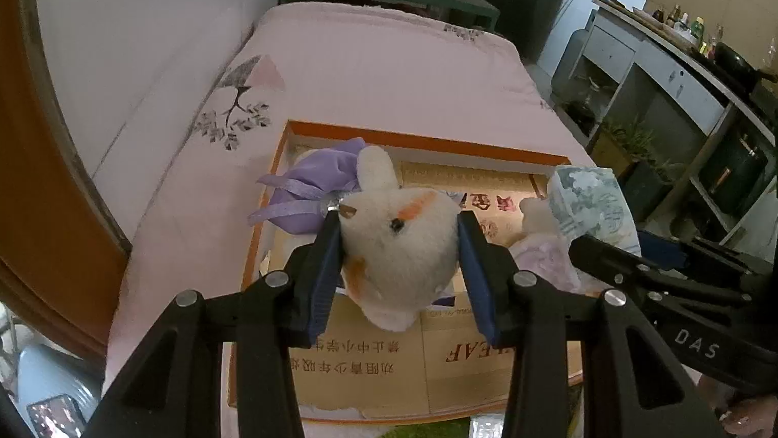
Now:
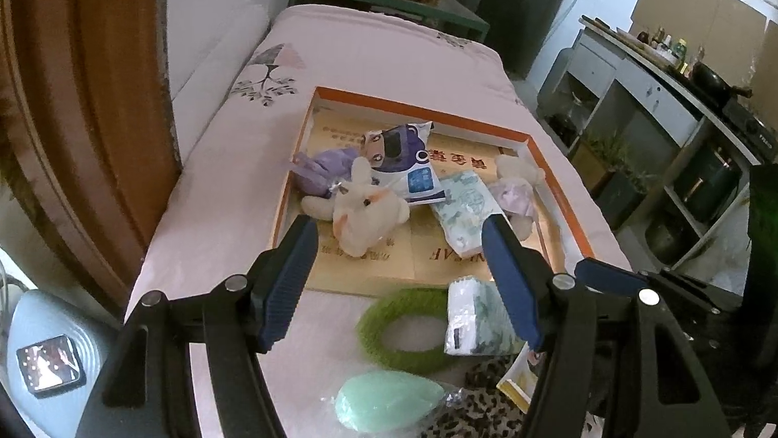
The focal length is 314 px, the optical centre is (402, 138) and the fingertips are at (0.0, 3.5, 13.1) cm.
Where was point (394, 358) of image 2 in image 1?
out of view
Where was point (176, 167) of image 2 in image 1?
[122, 249]
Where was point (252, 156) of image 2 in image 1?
[210, 228]
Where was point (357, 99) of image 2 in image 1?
[343, 133]
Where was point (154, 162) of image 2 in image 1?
[86, 254]
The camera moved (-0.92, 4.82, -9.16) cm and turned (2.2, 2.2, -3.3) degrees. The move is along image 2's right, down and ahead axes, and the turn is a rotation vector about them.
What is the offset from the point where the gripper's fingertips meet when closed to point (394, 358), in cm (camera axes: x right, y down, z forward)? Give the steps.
Same point in image 1: out of view, so can't triangulate
Depth: about 16.3 cm
Right of the camera: about -0.5 cm
Down from the camera: about 13.9 cm
Offset = (right, down, depth) - fingertips = (-0.5, 13.9, 16.3) - (0.0, 3.5, 13.1) = (-0.5, 10.4, 3.2) cm
If I closed now, would that point be between the fingertips? no
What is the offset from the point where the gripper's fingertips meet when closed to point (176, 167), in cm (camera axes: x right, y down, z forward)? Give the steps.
Same point in image 1: (122, 249)
Lens distortion: too large to triangulate
Depth: about 22.4 cm
Right of the camera: about -20.0 cm
Down from the camera: about 2.6 cm
Offset = (right, down, depth) - fingertips = (-20.0, 2.6, 22.4) - (0.0, 3.5, 13.1) = (-20.0, -0.9, 9.3) cm
If I closed now, would that point be between the fingertips? no
